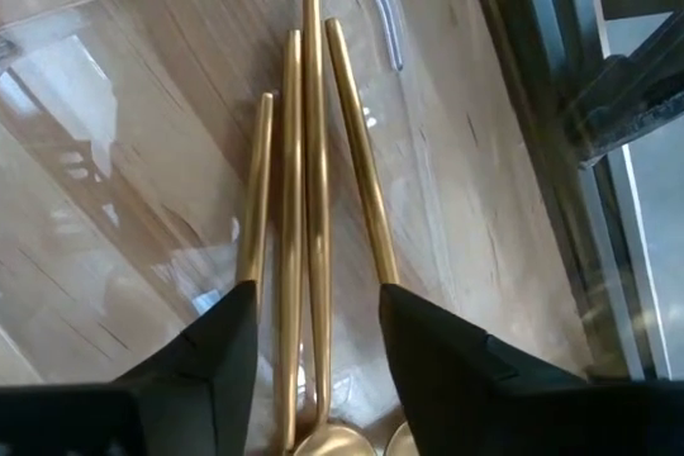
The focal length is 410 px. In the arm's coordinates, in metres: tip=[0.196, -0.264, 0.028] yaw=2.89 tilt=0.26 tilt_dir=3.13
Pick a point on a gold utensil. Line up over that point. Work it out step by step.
Gold utensil: at (289, 304)
Going straight down, the gripper lands at: (302, 258)
Error right in the image ≈ -0.004 m
Error up in the image ≈ -0.017 m
Image right, in the arm's axes = (cos(yaw), sin(yaw)) = (cos(2.89), sin(2.89)) = (-0.969, 0.249)
Image up, in the arm's axes = (-sin(yaw), cos(yaw)) = (-0.249, -0.969)
Move = error right × image right + error up × image up = -0.004 × (-0.969, 0.249) + (-0.017) × (-0.249, -0.969) = (0.008, 0.015) m
Target = tip + move = (0.196, -0.264) + (0.008, 0.015) = (0.204, -0.249) m
Length of the move = √(0.008² + 0.015²) = 0.017 m
Lined up already (within 0.02 m)? 0.017 < 0.02, so yes
